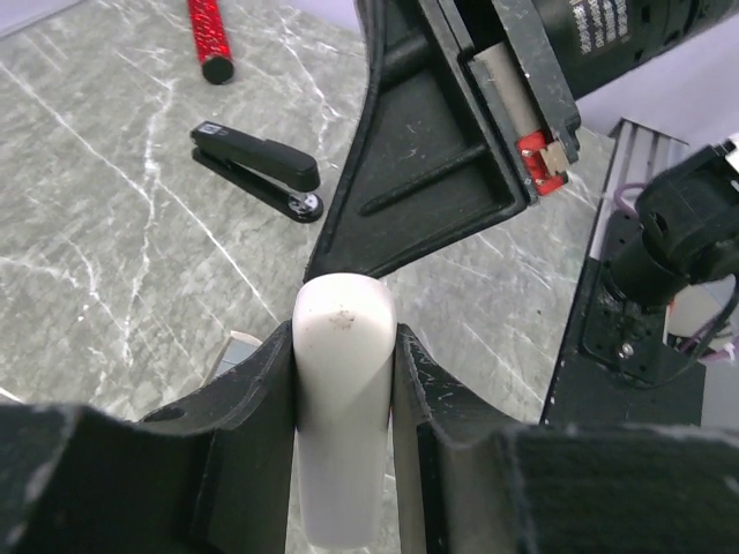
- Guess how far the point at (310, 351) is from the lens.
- approx. 115 mm
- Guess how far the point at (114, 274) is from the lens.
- approx. 382 mm
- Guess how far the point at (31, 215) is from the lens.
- approx. 402 mm
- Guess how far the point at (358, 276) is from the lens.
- approx. 120 mm
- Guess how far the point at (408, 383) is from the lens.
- approx. 98 mm
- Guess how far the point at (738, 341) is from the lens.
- approx. 427 mm
